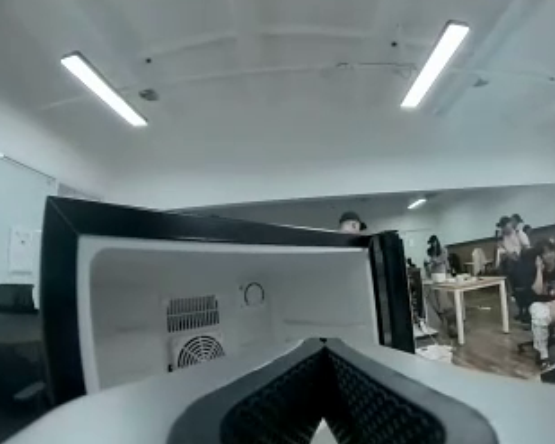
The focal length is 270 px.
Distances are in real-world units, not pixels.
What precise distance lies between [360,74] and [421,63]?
52.42 inches

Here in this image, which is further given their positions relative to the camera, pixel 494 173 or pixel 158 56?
pixel 494 173

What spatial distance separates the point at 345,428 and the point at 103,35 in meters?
3.64

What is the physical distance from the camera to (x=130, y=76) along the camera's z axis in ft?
10.16

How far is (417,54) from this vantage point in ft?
9.21

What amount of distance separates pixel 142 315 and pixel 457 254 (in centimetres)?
517.4

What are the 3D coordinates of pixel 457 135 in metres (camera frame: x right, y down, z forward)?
(2.801, -1.360, 3.568)

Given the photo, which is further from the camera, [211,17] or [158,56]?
[158,56]

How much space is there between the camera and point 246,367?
91 millimetres

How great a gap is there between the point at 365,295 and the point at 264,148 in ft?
11.94

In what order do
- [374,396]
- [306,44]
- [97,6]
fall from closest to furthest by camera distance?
[374,396], [97,6], [306,44]

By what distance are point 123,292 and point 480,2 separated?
3.69m

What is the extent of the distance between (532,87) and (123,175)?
6.44 meters

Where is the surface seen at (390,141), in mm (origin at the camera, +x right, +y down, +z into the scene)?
(1655, -1201, 3668)

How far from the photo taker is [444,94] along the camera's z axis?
3.28 meters

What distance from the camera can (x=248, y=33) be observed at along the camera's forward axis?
2.73 metres

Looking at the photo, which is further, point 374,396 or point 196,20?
point 196,20

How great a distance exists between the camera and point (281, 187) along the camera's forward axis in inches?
147.75

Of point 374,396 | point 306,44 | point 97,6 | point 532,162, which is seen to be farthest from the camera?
point 532,162

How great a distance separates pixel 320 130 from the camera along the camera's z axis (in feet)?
12.39

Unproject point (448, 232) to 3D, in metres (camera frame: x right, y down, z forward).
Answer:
(3.078, 0.227, 4.331)

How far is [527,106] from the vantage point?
10.364ft

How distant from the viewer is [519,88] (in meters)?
2.82
